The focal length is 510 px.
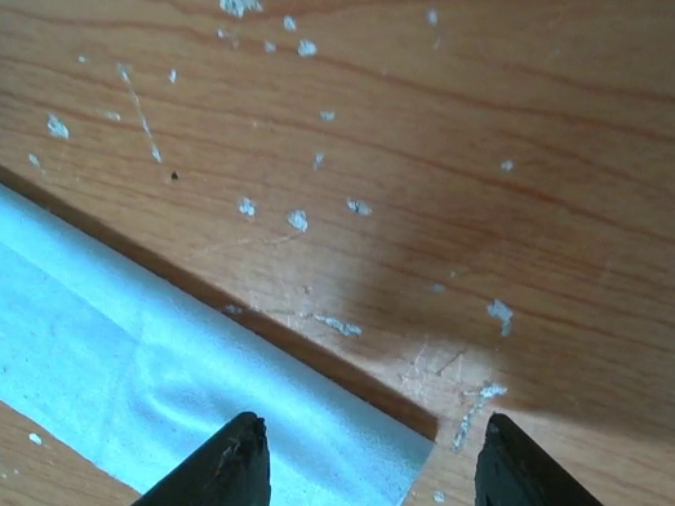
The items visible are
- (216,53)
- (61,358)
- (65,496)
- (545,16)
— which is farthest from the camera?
(65,496)

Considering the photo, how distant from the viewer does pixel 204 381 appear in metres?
0.128

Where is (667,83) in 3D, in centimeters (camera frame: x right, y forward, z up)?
(5.2, 7.7, 2.7)

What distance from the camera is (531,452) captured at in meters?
0.073

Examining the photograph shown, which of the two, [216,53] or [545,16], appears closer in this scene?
[545,16]

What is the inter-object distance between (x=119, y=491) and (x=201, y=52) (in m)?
0.131

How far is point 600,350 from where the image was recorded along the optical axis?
93 mm

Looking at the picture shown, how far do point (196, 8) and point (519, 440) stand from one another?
9.9 centimetres

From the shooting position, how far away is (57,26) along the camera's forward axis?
11.5cm

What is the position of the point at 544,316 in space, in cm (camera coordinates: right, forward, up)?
(4.0, 9.4, -1.2)

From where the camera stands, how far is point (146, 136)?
11.5cm

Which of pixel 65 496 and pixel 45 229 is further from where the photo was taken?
pixel 65 496

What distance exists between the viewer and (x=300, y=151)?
10.3cm

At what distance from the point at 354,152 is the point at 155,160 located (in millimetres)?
47

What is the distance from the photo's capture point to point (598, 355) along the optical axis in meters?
0.093

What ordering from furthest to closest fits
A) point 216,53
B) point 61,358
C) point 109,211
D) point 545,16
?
point 61,358
point 109,211
point 216,53
point 545,16

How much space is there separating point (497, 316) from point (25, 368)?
0.138 meters

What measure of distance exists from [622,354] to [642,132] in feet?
0.133

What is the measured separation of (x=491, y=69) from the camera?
86mm

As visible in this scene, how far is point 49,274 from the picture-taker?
0.138 m

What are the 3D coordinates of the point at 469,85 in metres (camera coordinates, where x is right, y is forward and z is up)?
(0.023, 0.088, 0.029)

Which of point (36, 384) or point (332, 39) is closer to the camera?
point (332, 39)
